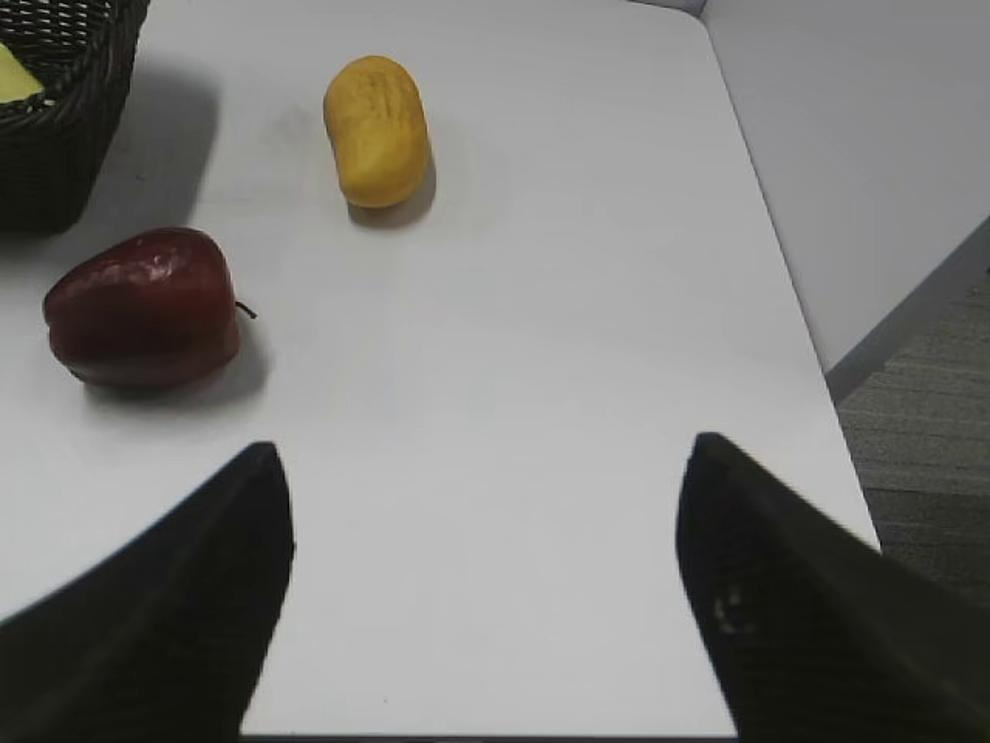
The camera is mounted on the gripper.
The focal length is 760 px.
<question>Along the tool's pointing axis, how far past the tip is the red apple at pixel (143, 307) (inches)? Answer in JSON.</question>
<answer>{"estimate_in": 9.0}</answer>
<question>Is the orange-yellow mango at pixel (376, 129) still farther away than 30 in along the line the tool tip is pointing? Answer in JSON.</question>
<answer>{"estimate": false}</answer>
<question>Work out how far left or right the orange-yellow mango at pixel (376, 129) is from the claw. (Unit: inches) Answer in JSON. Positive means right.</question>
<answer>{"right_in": -2.5}</answer>
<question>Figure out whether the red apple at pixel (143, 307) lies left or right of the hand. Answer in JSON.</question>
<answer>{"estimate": "left"}</answer>
